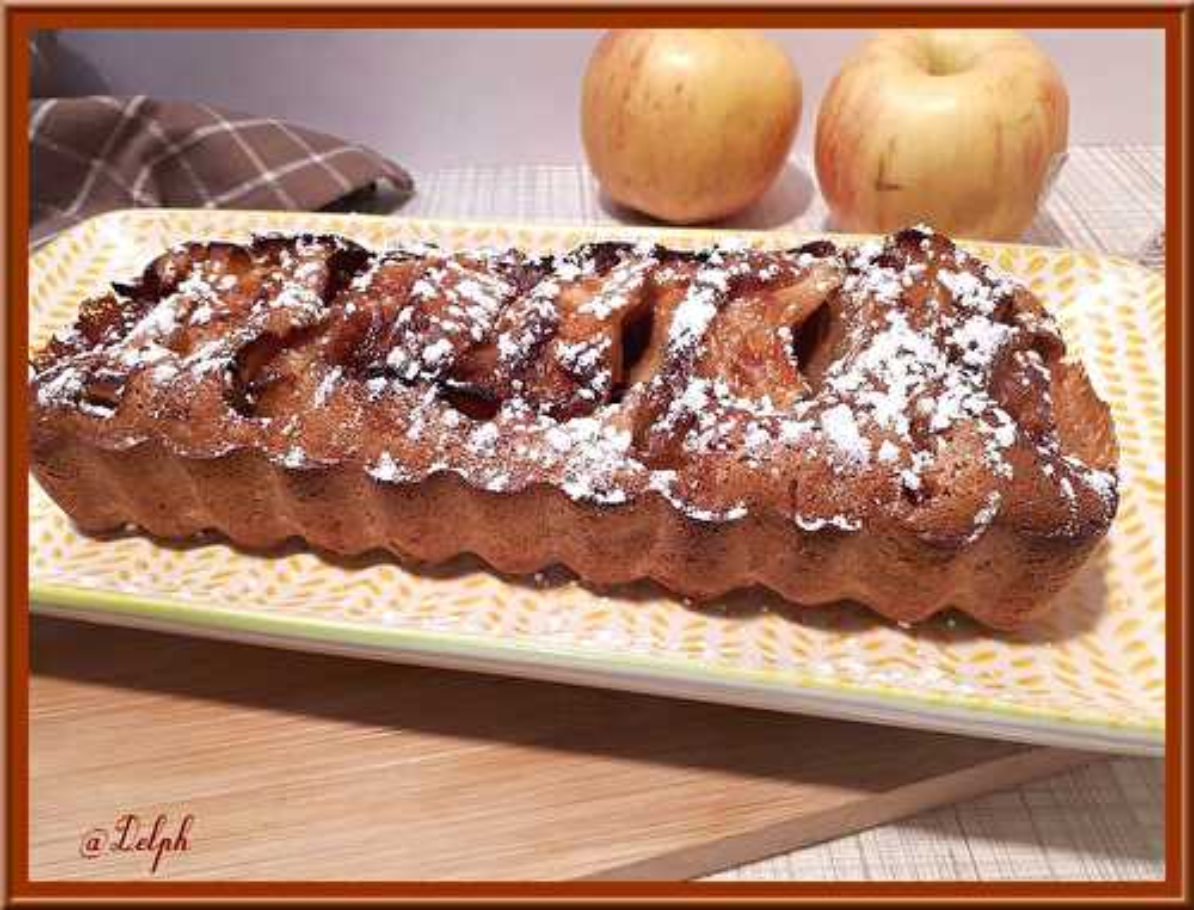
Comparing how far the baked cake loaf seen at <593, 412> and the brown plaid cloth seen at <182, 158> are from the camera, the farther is the brown plaid cloth.
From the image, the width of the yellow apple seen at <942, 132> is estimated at 8.1 centimetres.
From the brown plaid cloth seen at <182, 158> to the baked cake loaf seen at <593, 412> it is 25.1 centimetres.
